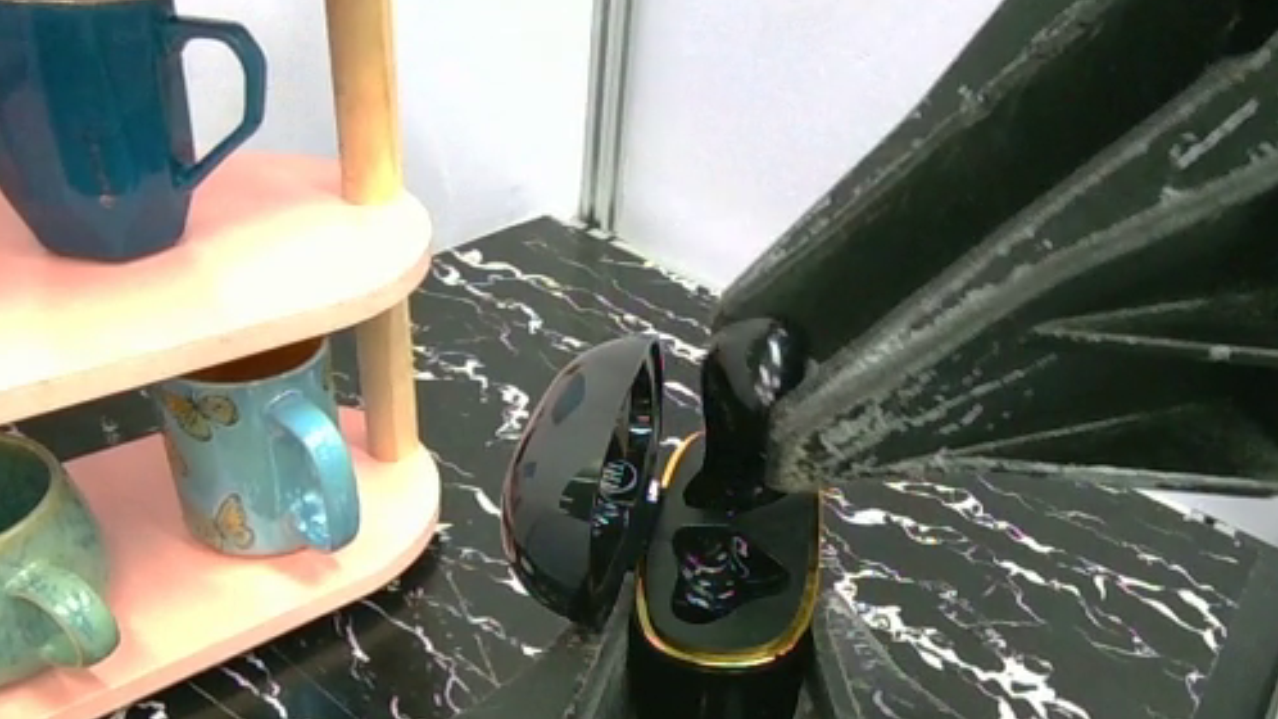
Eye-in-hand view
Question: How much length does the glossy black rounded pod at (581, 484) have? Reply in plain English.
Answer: The maximum extent of the glossy black rounded pod at (581, 484) is roughly 35 mm.

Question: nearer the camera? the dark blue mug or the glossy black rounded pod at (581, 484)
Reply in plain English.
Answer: Checking the dark blue mug against the glossy black rounded pod at (581, 484), the one with less depth is the glossy black rounded pod.

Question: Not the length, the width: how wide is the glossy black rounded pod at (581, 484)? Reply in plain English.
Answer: A grasp on the glossy black rounded pod at (581, 484) requires a jaw opening of about 19 mm.

